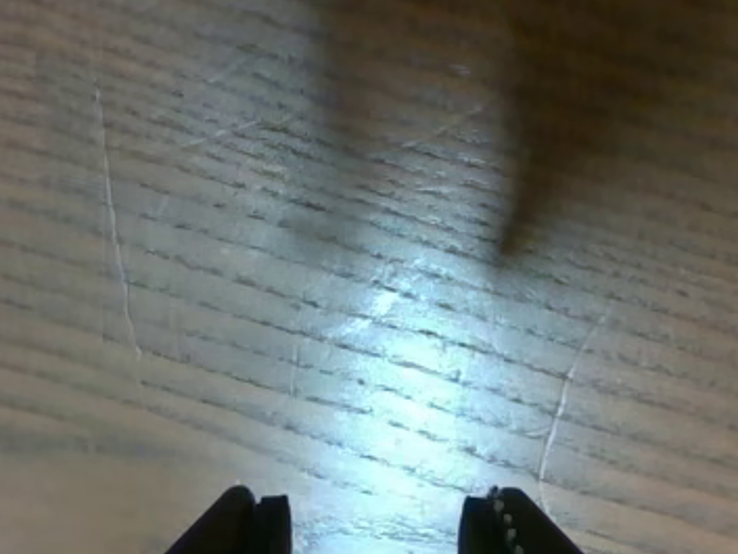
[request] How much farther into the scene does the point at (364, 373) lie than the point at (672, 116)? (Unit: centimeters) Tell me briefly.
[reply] Depth difference is 2.8 centimetres.
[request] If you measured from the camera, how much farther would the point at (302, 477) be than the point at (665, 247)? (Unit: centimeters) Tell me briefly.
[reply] 3.3 centimetres farther.
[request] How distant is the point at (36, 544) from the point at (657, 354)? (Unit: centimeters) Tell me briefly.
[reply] Around 14.8 centimetres.
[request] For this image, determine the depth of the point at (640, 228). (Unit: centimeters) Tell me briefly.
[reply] Roughly 10.9 centimetres.
